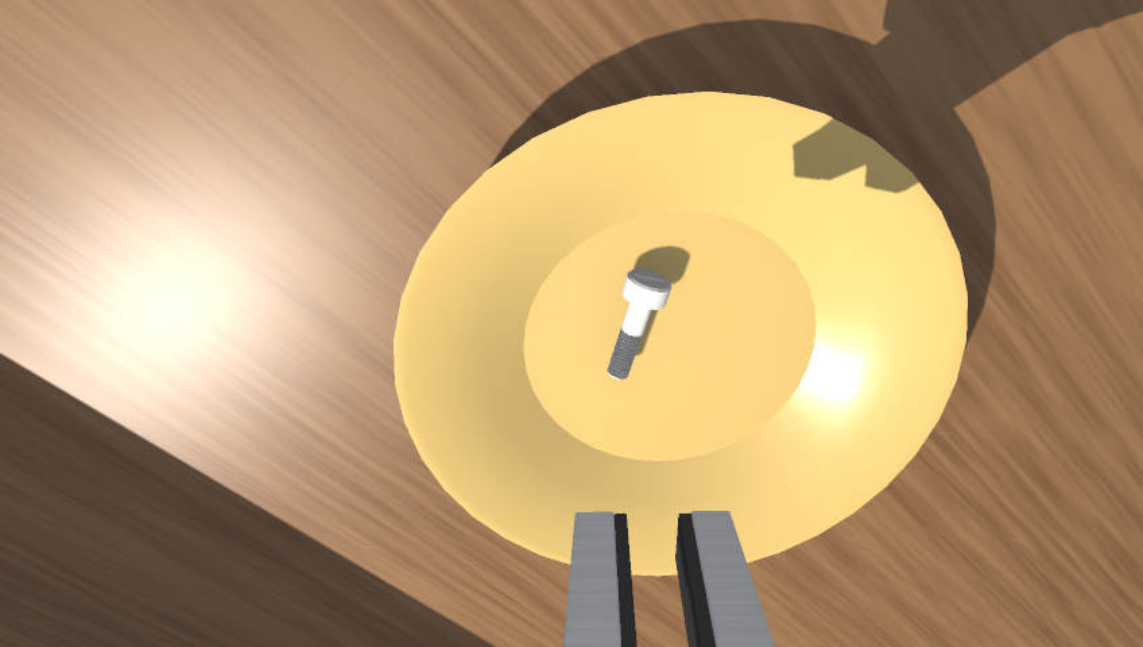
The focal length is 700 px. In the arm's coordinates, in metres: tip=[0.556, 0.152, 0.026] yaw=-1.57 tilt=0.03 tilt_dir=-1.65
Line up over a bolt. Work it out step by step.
Bolt: pixel (642, 299)
Where the gripper would land: (612, 295)
Error right in the picture ~ 0.007 m
Error up in the picture ~ 0.005 m
Picture right, in the arm's axes = (cos(yaw), sin(yaw)) = (cos(-1.57), sin(-1.57)) = (0.001, -1.000)
Picture up, in the arm's axes = (-sin(yaw), cos(yaw)) = (1.000, 0.001)
Move = error right * picture right + error up * picture up = 0.007 * (0.001, -1.000) + 0.005 * (1.000, 0.001) = (0.005, -0.007) m
New position = tip + move = (0.556, 0.152) + (0.005, -0.007) = (0.561, 0.145) m
Length of the move = sqrt(0.005**2 + (-0.007)**2) = 0.009 m
Lined up to begin with (within 0.02 m)? 0.009 < 0.02, so yes
